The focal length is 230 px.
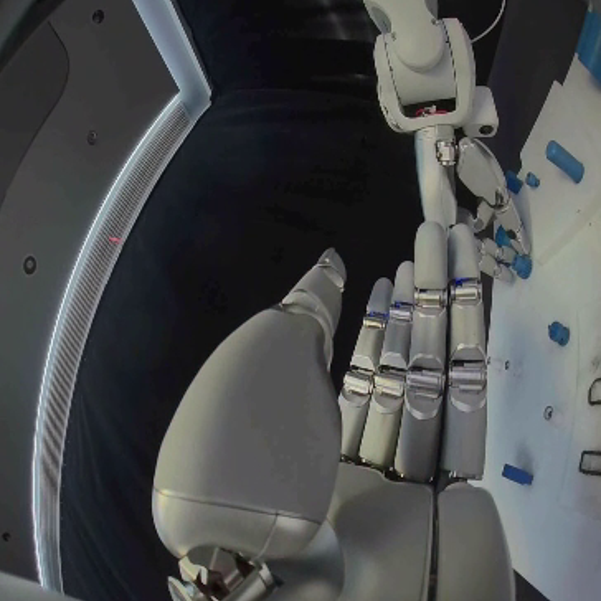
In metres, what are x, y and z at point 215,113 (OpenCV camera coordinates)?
(-0.557, -0.984, 1.238)

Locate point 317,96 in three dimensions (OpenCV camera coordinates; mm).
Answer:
(76, -851, 998)

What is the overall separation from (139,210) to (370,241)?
4.326 ft

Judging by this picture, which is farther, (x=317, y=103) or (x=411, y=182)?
(x=317, y=103)

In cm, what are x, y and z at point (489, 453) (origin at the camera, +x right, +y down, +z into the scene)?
(20.6, 12.9, 16.4)

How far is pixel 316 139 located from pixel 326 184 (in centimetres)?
23.0

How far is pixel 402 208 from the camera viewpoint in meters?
0.708

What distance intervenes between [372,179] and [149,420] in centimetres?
111.6

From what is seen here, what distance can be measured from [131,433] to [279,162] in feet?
3.609

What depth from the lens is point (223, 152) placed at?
3.451 feet

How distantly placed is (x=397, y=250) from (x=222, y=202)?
2.405 ft

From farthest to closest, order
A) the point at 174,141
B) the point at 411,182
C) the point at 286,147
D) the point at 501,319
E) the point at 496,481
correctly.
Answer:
the point at 174,141 > the point at 286,147 > the point at 411,182 > the point at 501,319 > the point at 496,481

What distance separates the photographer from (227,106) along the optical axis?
122.0 cm

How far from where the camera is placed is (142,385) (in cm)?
75.7

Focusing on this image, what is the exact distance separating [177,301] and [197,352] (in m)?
0.216

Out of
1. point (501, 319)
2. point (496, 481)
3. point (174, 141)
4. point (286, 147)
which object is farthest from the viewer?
point (174, 141)

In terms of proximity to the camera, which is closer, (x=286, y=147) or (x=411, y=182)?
(x=411, y=182)

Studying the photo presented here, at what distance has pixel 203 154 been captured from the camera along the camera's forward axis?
3.639 ft

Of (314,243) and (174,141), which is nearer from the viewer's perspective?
(314,243)

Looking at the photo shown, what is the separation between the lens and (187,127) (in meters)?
1.286

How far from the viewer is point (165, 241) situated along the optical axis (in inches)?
38.14

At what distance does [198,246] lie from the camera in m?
0.889

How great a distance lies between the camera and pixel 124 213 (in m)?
1.074
